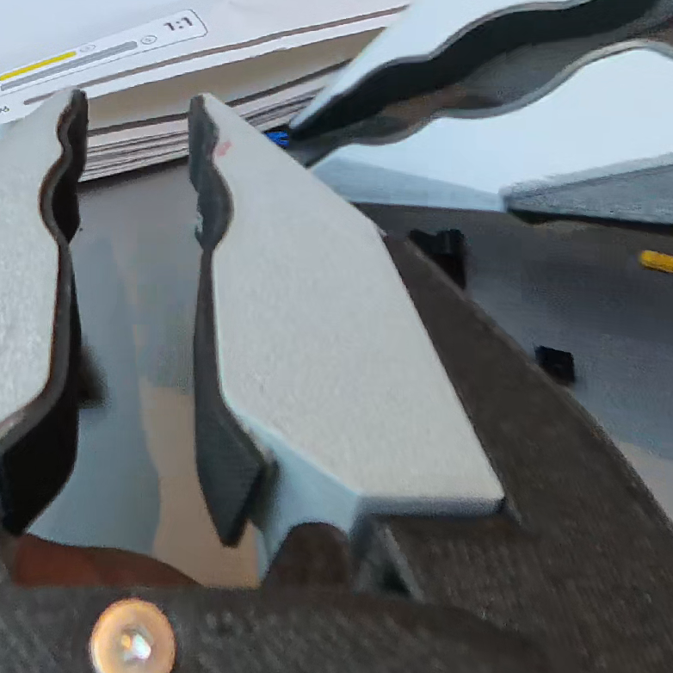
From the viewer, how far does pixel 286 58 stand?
20.0 cm

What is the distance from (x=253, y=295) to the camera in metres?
0.087

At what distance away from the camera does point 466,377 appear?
8.5 cm

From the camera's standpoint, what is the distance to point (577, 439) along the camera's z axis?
0.269ft

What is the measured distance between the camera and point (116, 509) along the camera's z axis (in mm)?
166

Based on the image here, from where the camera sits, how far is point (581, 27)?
0.166 metres

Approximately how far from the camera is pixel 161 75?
0.564 feet

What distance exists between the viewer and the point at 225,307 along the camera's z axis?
84mm
